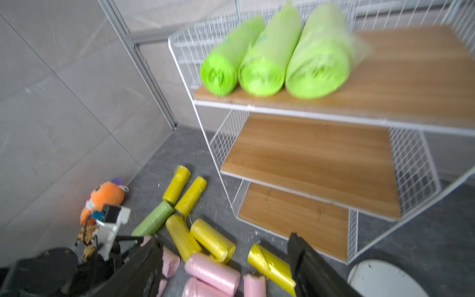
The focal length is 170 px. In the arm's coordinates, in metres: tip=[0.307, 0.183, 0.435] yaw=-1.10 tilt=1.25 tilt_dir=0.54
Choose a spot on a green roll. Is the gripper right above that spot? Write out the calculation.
Green roll: at (220, 67)
Spot straight below the gripper: below the picture
Error right in the picture ≈ -0.006 m
Error up in the picture ≈ 0.166 m
Picture right, in the arm's axes = (cos(yaw), sin(yaw)) = (cos(-1.10), sin(-1.10)) = (0.454, -0.891)
Picture up, in the arm's axes = (-sin(yaw), cos(yaw)) = (0.891, 0.454)
Move = error right · picture right + error up · picture up = -0.006 · (0.454, -0.891) + 0.166 · (0.891, 0.454) = (0.145, 0.081) m
Goal = tip + move = (0.307, 0.183) + (0.145, 0.081) = (0.452, 0.264) m
Distance to move = √(0.145² + 0.081²) = 0.166 m
Lined up (within 0.02 m)? 0.166 ≥ 0.02, so no
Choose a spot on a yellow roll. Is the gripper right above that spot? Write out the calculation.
Yellow roll: at (269, 264)
Spot straight below the gripper: below the picture
Error right in the picture ≈ 0.022 m
Error up in the picture ≈ 0.065 m
Picture right, in the arm's axes = (cos(yaw), sin(yaw)) = (cos(-1.10), sin(-1.10)) = (0.454, -0.891)
Picture up, in the arm's axes = (-sin(yaw), cos(yaw)) = (0.891, 0.454)
Move = error right · picture right + error up · picture up = 0.022 · (0.454, -0.891) + 0.065 · (0.891, 0.454) = (0.068, 0.010) m
Goal = tip + move = (0.307, 0.183) + (0.068, 0.010) = (0.375, 0.193) m
Distance to move = √(0.068² + 0.010²) = 0.069 m
Lined up (within 0.02 m)? 0.069 ≥ 0.02, so no
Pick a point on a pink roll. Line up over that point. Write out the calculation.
Pink roll: at (215, 273)
Spot straight below the gripper: below the picture
Error right in the picture ≈ -0.113 m
Error up in the picture ≈ 0.052 m
Picture right, in the arm's axes = (cos(yaw), sin(yaw)) = (cos(-1.10), sin(-1.10)) = (0.454, -0.891)
Picture up, in the arm's axes = (-sin(yaw), cos(yaw)) = (0.891, 0.454)
Move = error right · picture right + error up · picture up = -0.113 · (0.454, -0.891) + 0.052 · (0.891, 0.454) = (-0.005, 0.124) m
Goal = tip + move = (0.307, 0.183) + (-0.005, 0.124) = (0.302, 0.307) m
Distance to move = √((-0.005)² + 0.124²) = 0.124 m
Lined up before moving (within 0.02 m)? 0.124 ≥ 0.02, so no
